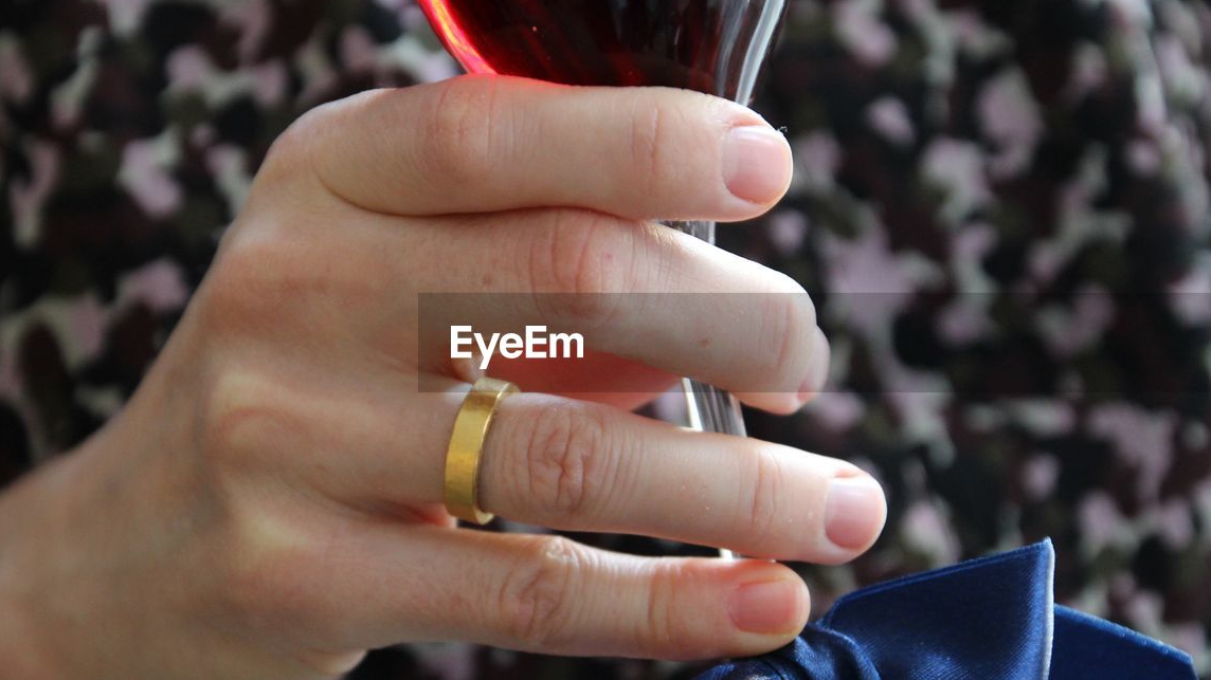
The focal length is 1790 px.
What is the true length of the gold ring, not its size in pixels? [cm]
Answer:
2.0
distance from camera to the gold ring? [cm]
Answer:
25.4
